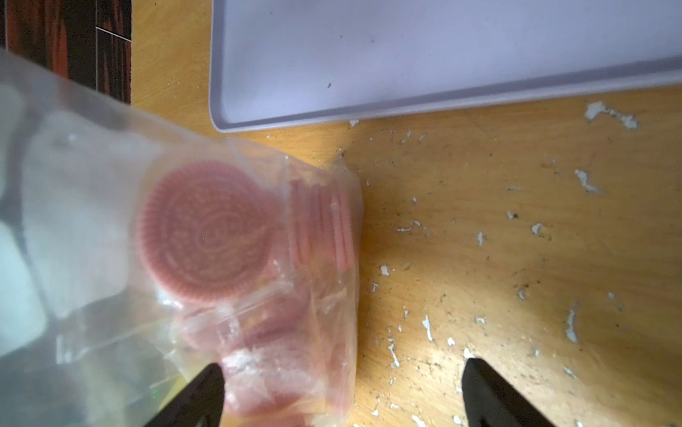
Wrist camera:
The table at (537, 230) vs pixel (376, 69): is the first one farther from the camera?
a: Yes
b: No
=> b
What depth does the camera see pixel (535, 131) at?
a: 4.1 cm
b: 7.0 cm
c: 11.8 cm
=> c
Estimate, in the real 3D scene, the distance from pixel (633, 183) to the table at (537, 230).
a: 6.4 cm
b: 0.8 cm
c: 3.2 cm
d: 1.6 cm
=> c
How far is pixel (633, 423) located from pixel (535, 131)?
a: 10.7 cm
b: 30.2 cm
c: 50.7 cm
d: 18.0 cm
=> a
How far from pixel (376, 69) is pixel (560, 371)?
a: 16.6 cm
b: 36.4 cm
c: 3.5 cm
d: 7.6 cm
=> a
Pixel (606, 142) is less than 5.2 cm from camera, true?
a: No
b: Yes
=> a
Length of the straight line joining pixel (606, 142) and pixel (649, 425)?
a: 9.5 cm
b: 17.8 cm
=> a
